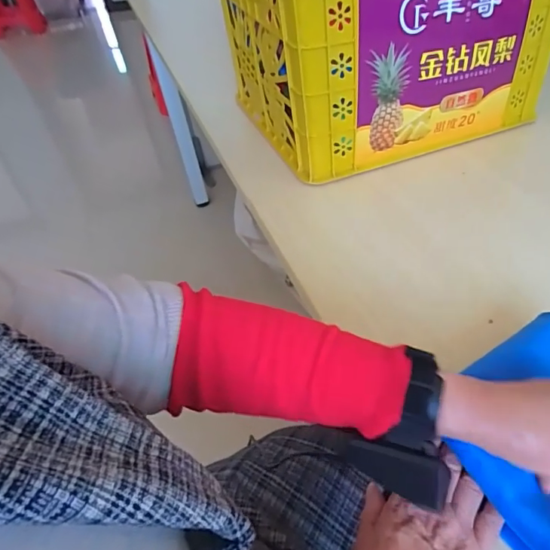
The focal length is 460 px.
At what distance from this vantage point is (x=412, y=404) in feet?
0.958

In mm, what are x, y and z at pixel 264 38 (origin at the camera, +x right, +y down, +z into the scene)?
(-11, -352, 670)

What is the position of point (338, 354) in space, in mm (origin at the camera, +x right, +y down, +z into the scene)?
(48, 54, 325)

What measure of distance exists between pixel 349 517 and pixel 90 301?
13.87 inches

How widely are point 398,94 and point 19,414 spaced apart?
1.987ft

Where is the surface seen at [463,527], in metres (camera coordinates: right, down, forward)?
(0.131, 0.171, 0.310)

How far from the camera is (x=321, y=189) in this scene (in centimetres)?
67.5

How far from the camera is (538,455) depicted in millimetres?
266

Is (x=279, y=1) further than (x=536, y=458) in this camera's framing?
Yes

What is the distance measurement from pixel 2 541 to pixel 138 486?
0.042m

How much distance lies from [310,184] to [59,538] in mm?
568

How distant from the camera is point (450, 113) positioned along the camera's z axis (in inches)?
27.46

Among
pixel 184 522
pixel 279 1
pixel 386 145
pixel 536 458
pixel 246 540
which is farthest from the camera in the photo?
pixel 386 145

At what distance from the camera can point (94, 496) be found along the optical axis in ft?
0.598

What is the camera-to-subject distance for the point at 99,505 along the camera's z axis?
0.183m

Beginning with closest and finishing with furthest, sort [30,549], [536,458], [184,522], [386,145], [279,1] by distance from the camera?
[30,549] → [184,522] → [536,458] → [279,1] → [386,145]

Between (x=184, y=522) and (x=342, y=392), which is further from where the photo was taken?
(x=342, y=392)

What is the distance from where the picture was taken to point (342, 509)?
0.484m

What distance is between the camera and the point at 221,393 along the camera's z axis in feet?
1.122

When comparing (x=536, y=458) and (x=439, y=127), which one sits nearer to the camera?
(x=536, y=458)

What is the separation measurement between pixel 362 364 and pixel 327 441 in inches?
9.60

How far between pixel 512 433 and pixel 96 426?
22.7 cm

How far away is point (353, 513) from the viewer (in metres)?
0.486
